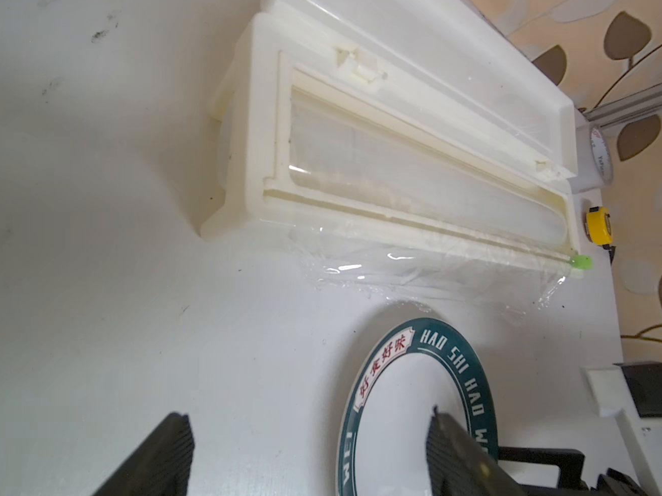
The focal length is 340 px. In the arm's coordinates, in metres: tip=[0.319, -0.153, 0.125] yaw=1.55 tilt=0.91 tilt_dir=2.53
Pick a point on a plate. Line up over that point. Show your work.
Plate: pixel (421, 371)
Going straight down, the gripper lands at: (192, 383)
Gap right in the image ~ 0.186 m
Gap up in the image ~ -0.006 m (measured parallel to the ground, though from here the point appears above the landing spot)
Image right, in the arm's axes = (cos(yaw), sin(yaw)) = (cos(1.55), sin(1.55)) = (0.021, 1.000)
Image up, in the arm's axes = (-sin(yaw), cos(yaw)) = (-1.000, 0.021)
Move = gap right * image right + gap up * image up = 0.186 * (0.021, 1.000) + (-0.006) * (-1.000, 0.021) = (0.010, 0.186) m
Target = tip + move = (0.319, -0.153) + (0.010, 0.186) = (0.329, 0.033) m
Length of the move = sqrt(0.010**2 + 0.186**2) = 0.186 m
Lined up before the move (within 0.02 m)? 0.186 >= 0.02, so no
